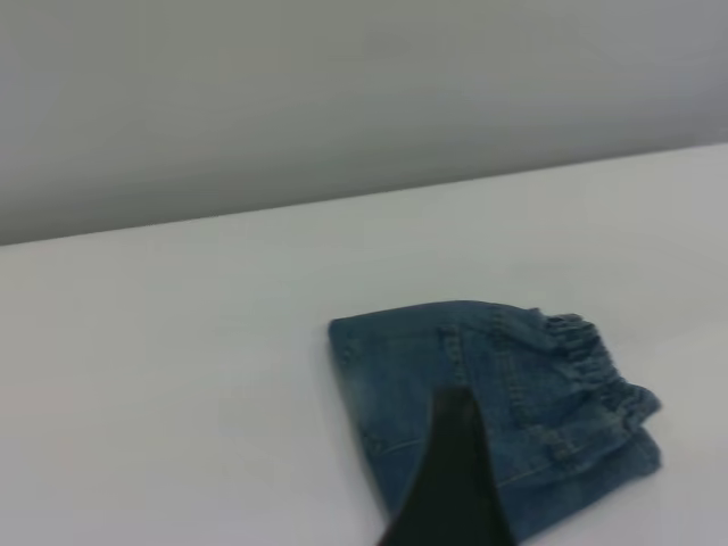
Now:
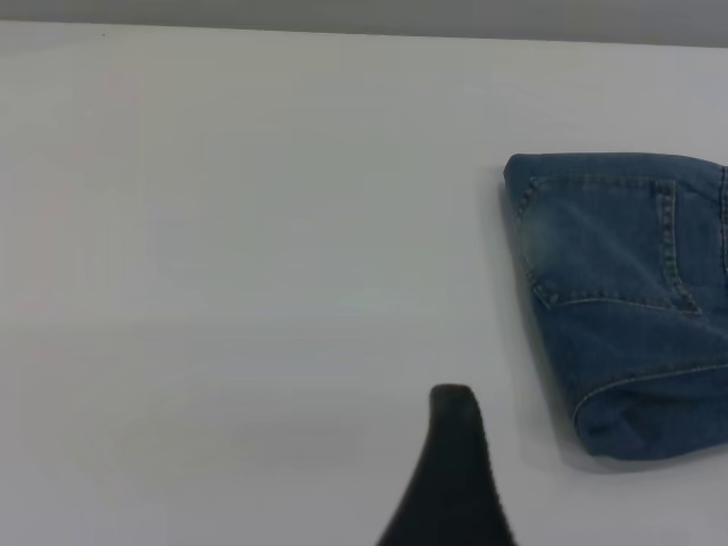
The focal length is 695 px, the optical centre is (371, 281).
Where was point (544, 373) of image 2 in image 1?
[381, 513]
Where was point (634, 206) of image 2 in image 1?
[429, 351]
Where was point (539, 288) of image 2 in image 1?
[366, 439]
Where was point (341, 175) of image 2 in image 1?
[187, 367]
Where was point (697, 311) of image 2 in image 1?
[489, 432]
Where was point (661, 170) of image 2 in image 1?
[444, 316]
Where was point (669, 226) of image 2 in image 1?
[458, 362]
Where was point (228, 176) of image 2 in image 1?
[83, 391]
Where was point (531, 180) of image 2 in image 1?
[348, 343]
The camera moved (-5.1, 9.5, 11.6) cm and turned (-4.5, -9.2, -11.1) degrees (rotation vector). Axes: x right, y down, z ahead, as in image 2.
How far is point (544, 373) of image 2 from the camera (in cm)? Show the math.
In image 1: (381, 513)
Lens distortion: small
Corrected for the turn = (381, 513) rotated by (4.5, 9.2, 11.1) degrees = (452, 464)
Parallax in x = 452 - 544 = -92 px
Pixels from centre = 452 - 371 = 81 px
Depth = (focal length * move right - pixels from centre * move ahead) / parallax = (695 * (-5.1) - 81 * 11.6) / (-92) = (-3544.5 - 939.6) / (-92) = -4484.1 / (-92) = 48.7 cm
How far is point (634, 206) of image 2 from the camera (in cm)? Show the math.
In image 1: (429, 351)
Lens distortion: small
Corrected for the turn = (429, 351) rotated by (4.5, 9.2, 11.1) degrees = (533, 318)
Parallax in y = 318 - 206 = 112 px
Pixels from centre = 318 - 281 = 37 px
Depth = (focal length * move down - pixels from centre * move ahead) / parallax = (695 * 9.5 - 37 * 11.6) / 112 = (6602.5 - 429.2) / 112 = 6173.3 / 112 = 55.1 cm
